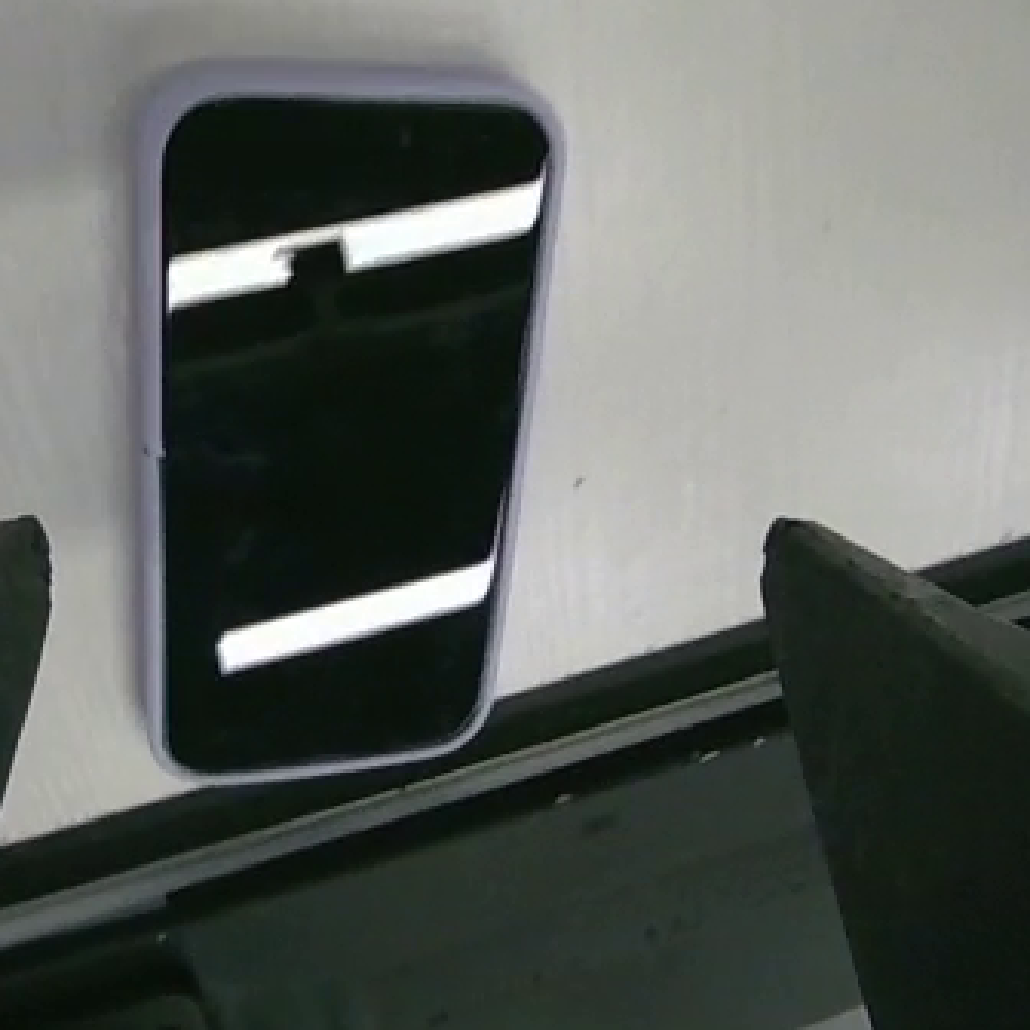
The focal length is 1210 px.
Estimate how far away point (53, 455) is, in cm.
22.6
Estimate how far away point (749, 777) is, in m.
0.322
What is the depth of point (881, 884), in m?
0.113
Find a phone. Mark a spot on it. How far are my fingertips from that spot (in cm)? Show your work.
Where the fingertips would meet: at (404, 544), depth ~ 14.9 cm
Phone: at (344, 234), depth ~ 21.3 cm
Ahead = object depth - fingertip depth = 21.3 - 14.9 = 6.4 cm
Right of the fingertips ~ -1.1 cm
Down from the fingertips ~ -4.7 cm
Total distance = sqrt(ahead**2 + right**2 + down**2) = sqrt(6.4**2 + (-1.1)**2 + (-4.7)**2) = 8.0 cm
